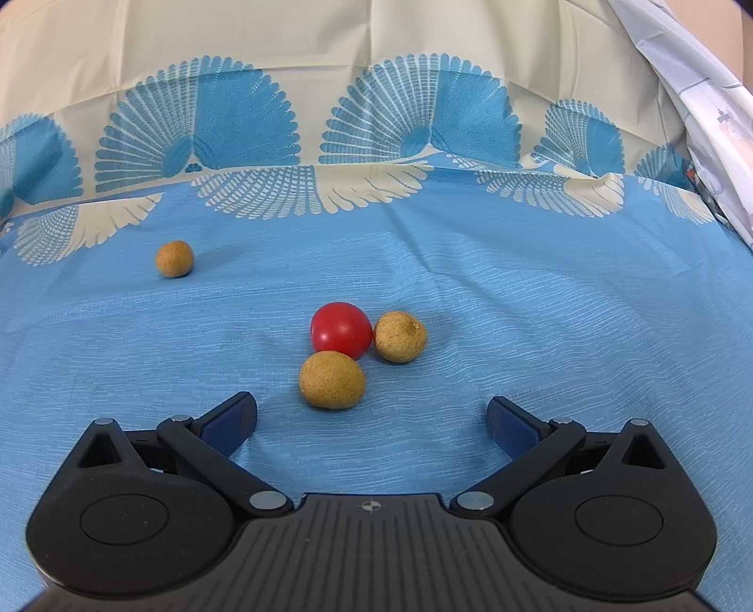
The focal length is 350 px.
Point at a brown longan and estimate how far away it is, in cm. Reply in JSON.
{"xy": [332, 379], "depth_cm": 14.1}
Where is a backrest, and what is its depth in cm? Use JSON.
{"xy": [330, 94], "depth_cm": 35.9}
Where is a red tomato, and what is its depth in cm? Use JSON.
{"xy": [340, 328], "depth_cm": 16.5}
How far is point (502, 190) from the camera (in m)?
0.352
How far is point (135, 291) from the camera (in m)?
0.208
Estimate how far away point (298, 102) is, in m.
0.357
